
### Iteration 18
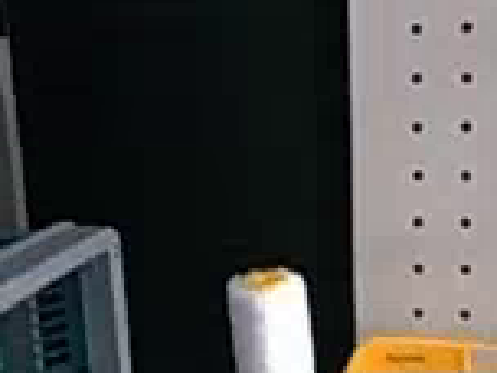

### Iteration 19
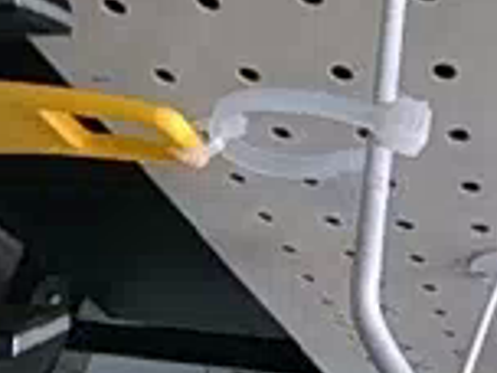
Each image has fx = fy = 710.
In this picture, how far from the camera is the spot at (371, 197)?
10.6 cm

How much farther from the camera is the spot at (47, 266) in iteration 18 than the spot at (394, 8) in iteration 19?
20.9 cm

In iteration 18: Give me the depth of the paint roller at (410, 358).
38.0 cm

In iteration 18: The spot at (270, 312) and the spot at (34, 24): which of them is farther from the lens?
The spot at (34, 24)

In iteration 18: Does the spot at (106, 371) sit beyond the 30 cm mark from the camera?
Yes

